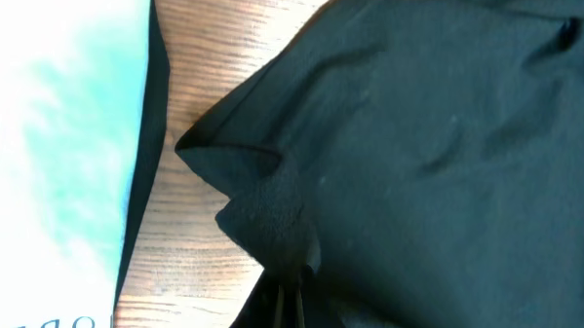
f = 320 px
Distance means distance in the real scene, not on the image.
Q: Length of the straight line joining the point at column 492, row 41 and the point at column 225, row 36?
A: I get 17.9 centimeters.
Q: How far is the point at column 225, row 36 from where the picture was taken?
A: It's roughly 18.6 centimeters from the lens.
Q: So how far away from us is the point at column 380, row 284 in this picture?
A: Maybe 25.8 centimeters.
